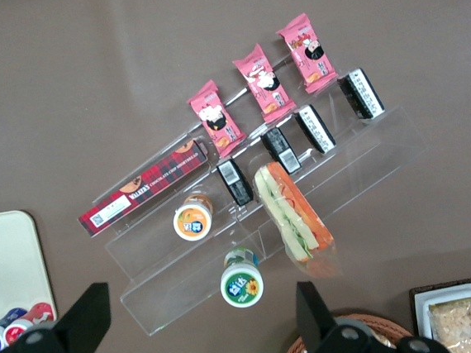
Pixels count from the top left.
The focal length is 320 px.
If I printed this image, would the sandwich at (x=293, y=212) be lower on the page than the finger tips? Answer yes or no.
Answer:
No.
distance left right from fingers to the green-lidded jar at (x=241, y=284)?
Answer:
My estimate is 2.9 cm to the right.
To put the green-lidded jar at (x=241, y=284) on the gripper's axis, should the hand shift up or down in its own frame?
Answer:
You'd move down.
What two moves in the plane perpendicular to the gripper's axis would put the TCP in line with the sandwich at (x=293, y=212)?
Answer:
The gripper should go 9.6 cm to the right and 2.8 cm down.
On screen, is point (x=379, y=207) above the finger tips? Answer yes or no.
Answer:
Yes.
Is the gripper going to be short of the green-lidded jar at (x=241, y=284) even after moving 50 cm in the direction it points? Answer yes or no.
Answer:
No
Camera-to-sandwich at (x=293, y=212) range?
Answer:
The sandwich at (x=293, y=212) sits about 41.3 cm away.
